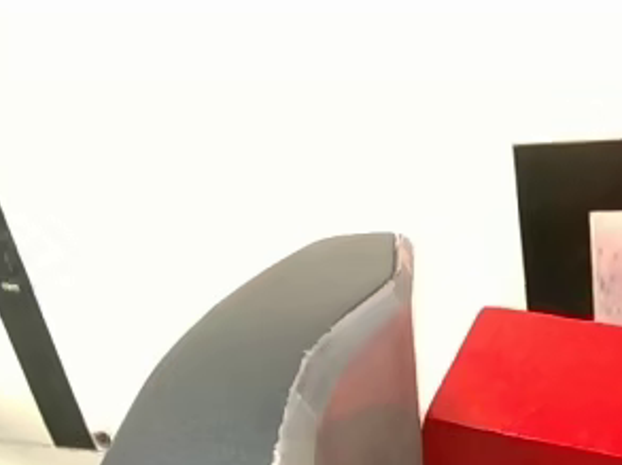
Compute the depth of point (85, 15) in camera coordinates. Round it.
24 centimetres
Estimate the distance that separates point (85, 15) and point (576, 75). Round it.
14 centimetres
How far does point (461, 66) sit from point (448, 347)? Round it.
8 centimetres
